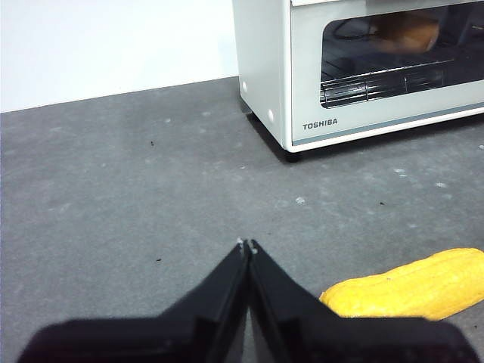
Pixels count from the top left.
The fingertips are 12.4 centimeters off the work surface.
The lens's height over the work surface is 21.5 centimeters.
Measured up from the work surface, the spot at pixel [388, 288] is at 4.8 centimeters.
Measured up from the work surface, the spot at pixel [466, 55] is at 10.1 centimeters.
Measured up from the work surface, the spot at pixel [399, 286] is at 4.7 centimeters.
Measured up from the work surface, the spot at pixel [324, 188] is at 0.0 centimeters.
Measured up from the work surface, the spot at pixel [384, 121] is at 4.0 centimeters.
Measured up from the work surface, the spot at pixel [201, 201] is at 0.0 centimeters.
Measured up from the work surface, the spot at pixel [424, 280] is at 4.5 centimeters.
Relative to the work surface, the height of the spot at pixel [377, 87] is 8.3 centimeters.
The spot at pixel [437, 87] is 6.9 centimeters above the work surface.
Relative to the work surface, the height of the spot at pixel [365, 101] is 7.1 centimeters.
